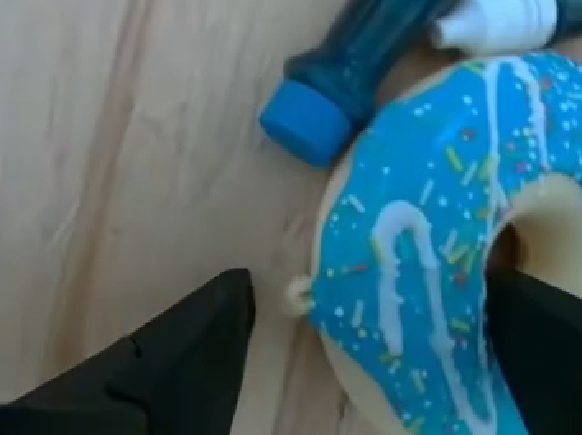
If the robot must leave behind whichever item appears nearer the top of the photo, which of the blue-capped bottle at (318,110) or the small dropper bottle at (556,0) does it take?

the blue-capped bottle

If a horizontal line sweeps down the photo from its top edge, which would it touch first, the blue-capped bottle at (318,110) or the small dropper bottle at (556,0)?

the small dropper bottle

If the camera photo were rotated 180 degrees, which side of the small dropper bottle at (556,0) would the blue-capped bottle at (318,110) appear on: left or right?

right

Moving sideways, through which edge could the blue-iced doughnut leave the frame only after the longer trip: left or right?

left

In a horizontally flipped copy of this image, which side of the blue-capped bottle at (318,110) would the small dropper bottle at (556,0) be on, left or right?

left

